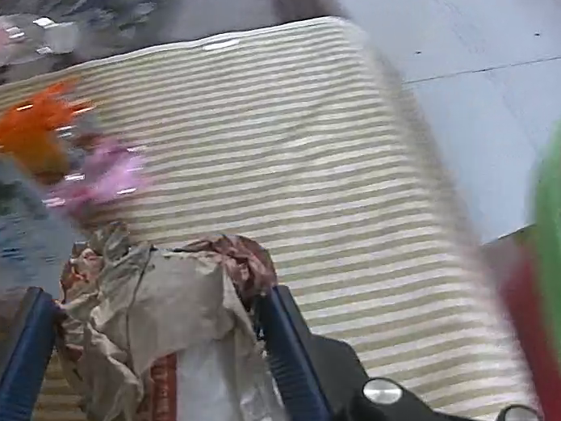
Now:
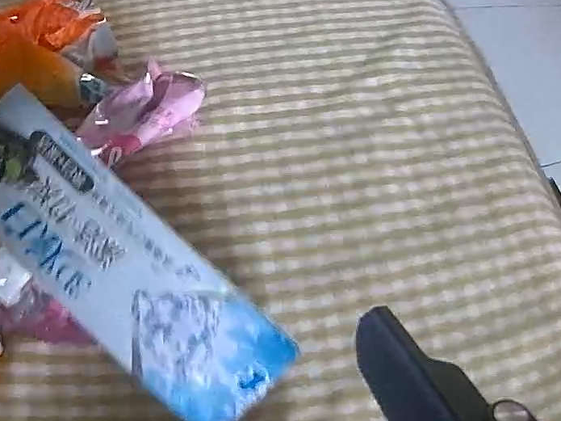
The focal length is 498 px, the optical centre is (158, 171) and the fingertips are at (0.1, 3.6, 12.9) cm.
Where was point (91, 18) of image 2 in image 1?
[77, 107]
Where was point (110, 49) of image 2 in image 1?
[92, 130]
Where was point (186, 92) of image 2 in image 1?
[129, 158]
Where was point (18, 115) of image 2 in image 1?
[5, 173]
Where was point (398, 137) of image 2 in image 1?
[311, 186]
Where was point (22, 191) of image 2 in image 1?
[4, 221]
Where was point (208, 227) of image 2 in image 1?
[146, 258]
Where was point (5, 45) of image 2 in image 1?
[16, 127]
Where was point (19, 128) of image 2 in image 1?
[6, 182]
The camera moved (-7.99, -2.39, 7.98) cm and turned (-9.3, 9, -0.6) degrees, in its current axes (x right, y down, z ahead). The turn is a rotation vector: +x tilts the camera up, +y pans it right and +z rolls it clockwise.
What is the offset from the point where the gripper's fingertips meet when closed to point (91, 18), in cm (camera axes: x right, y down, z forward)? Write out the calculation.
Same point in image 1: (77, 107)
Lens distortion: small
Without the rotation = (77, 107) rotated by (9.3, -9, 0.6) degrees = (-10, 16)
Parallax in x = -10 - 91 = -101 px
Pixels from centre = -10 - 158 = -168 px
Depth = (focal length · move right - pixels from centre · move ahead) / parallax = (498 · (-7.99) - (-168) · 7.98) / (-101) = (-3979.02 - (-1340.64)) / (-101) = -2638.38 / (-101) = 26.1 cm
Right of the camera ≈ -3.7 cm
Down from the camera ≈ -8.3 cm
Offset = (right, down, depth) - fingertips = (-3.7, -8.3, 26.1) - (0.1, 3.6, 12.9) = (-3.8, -11.9, 13.2) cm
Between the fingers? no
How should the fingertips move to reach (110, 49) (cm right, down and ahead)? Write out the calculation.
Same point in image 1: (92, 130)
Lens distortion: small
Without the rotation = (92, 130) rotated by (9.3, -9, 0.6) degrees = (8, 43)
Parallax in x = 8 - 110 = -102 px
Pixels from centre = 8 - 158 = -150 px
Depth = (focal length · move right - pixels from centre · move ahead) / parallax = (498 · (-7.99) - (-150) · 7.98) / (-102) = (-3979.02 - (-1197)) / (-102) = -2782.02 / (-102) = 27.3 cm
Right of the camera = (x - centre x) · depth / focal length = (110 - 158) · 27.3 / 498 = -2.6 cm
Down from the camera = (y - centre y) · depth / focal length = (49 - 171) · 27.3 / 498 = -6.7 cm
Offset = (right, down, depth) - fingertips = (-2.6, -6.7, 27.3) - (0.1, 3.6, 12.9) = (-2.7, -10.3, 14.4) cm
Between the fingers? no
